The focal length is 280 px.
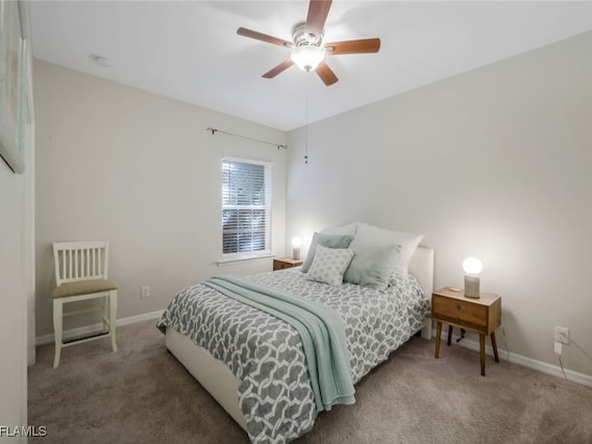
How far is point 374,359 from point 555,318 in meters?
1.51

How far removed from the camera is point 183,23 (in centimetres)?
207

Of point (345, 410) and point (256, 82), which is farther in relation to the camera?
point (256, 82)

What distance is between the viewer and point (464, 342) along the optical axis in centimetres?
261

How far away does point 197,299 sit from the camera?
7.22ft

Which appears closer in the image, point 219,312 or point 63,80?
point 219,312

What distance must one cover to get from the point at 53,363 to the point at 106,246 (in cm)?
104

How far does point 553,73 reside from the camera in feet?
6.98

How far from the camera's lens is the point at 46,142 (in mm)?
2680

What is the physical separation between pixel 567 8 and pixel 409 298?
237 centimetres

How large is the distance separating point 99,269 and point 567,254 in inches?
163

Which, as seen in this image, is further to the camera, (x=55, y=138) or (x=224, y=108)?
(x=224, y=108)

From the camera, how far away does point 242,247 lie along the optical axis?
420 cm

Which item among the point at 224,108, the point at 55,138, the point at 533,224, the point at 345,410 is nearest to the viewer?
the point at 345,410

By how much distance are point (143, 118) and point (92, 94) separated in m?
0.47

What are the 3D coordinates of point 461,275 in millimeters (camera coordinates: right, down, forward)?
(1615, 524, 2652)

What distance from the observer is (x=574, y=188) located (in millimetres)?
2041

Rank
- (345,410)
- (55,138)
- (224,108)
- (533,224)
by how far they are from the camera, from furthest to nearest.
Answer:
(224,108)
(55,138)
(533,224)
(345,410)

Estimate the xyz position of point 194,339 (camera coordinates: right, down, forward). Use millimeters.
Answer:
(-731, 848, 2058)

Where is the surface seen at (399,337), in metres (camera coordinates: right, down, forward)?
(0.87, 0.97, 2.31)

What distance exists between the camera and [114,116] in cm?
302

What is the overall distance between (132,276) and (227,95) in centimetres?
230

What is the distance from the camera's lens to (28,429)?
5.31ft
